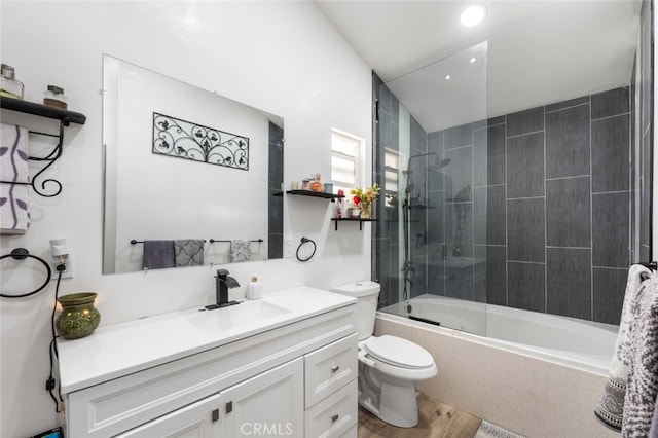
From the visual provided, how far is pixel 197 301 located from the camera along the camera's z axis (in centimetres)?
139

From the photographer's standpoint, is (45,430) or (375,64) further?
(375,64)

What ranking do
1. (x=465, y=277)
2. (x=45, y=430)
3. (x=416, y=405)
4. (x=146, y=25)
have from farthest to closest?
(x=465, y=277) > (x=416, y=405) > (x=146, y=25) > (x=45, y=430)

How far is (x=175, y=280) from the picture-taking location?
1320mm

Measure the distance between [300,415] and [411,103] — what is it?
8.32ft

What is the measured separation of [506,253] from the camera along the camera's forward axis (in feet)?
9.53

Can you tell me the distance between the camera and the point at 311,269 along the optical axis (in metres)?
1.96

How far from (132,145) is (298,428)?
4.84 ft

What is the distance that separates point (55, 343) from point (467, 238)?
250cm

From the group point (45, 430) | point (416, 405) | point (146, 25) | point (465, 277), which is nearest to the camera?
point (45, 430)

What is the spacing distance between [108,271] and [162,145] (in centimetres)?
61

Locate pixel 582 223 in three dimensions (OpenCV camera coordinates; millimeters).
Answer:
(2339, 43, 2510)

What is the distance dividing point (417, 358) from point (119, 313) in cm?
166

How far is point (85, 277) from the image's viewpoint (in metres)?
1.08

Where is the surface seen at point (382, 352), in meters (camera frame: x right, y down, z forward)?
(0.36, 0.90, 1.83)

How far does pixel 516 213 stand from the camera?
2848 mm

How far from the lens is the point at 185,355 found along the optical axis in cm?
89

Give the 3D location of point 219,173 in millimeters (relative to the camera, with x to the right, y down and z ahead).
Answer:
(-605, -253, 1502)

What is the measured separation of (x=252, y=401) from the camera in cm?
107

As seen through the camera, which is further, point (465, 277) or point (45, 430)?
point (465, 277)

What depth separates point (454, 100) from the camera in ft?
7.45

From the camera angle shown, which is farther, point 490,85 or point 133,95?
point 490,85

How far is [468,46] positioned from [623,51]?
3.56ft
